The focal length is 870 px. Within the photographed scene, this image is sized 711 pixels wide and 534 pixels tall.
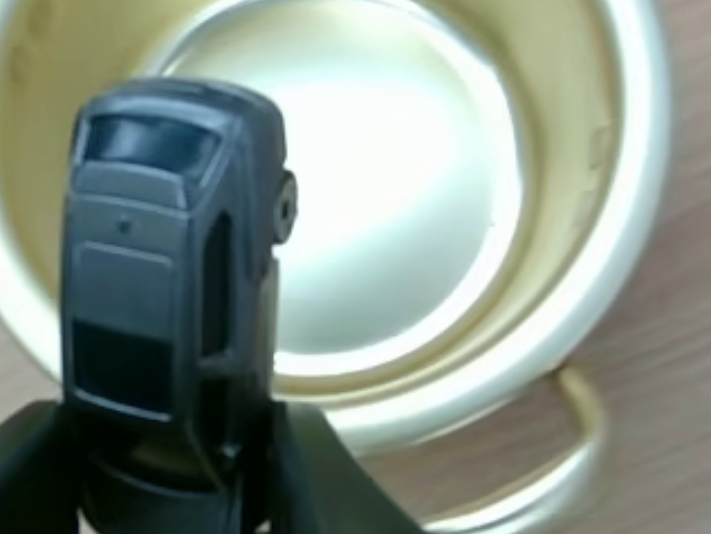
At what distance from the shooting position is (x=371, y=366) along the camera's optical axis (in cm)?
24.1

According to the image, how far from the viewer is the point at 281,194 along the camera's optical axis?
0.366ft

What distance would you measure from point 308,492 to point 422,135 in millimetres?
179

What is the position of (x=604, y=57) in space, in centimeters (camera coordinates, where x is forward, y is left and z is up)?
(19.9, -5.6, 4.8)

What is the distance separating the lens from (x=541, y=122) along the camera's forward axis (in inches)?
9.55

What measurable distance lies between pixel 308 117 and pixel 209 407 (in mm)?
164

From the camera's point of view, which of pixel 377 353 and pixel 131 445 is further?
pixel 377 353

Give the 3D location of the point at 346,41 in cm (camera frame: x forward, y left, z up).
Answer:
(26.0, 0.3, 6.8)

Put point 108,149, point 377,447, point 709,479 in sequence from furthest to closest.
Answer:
point 709,479
point 377,447
point 108,149

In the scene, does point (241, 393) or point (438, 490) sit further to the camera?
point (438, 490)

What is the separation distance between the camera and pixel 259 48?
26.1cm

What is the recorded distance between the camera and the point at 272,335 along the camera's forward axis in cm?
11.6

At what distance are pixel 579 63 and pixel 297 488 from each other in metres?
0.152

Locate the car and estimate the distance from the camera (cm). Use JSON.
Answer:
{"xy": [164, 326], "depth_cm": 10.0}

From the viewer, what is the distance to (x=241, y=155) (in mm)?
101

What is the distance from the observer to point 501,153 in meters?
0.253

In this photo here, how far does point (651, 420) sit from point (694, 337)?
0.026 metres

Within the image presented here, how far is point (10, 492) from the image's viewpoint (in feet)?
0.297
